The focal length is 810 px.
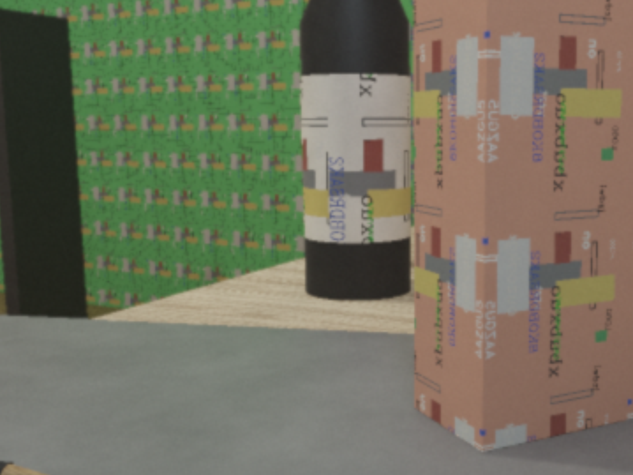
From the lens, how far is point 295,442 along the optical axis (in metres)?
0.304

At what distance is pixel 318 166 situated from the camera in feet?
1.785

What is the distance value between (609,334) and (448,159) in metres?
0.092

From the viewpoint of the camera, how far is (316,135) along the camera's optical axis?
1.778 ft

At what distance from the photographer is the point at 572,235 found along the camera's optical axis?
287 millimetres

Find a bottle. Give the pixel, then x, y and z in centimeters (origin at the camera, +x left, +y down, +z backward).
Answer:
(355,103), at (-2.5, -8.7, -52.7)

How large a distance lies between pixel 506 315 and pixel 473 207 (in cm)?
4.0

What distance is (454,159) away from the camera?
28.9 centimetres

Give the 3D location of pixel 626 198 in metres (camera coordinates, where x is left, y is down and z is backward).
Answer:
(-0.117, -0.015, -0.294)

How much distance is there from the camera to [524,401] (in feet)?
0.946

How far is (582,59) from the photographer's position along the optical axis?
0.279 metres

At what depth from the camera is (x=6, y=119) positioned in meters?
2.426

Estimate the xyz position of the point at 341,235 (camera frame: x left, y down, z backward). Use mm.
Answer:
(-17, -1, -541)
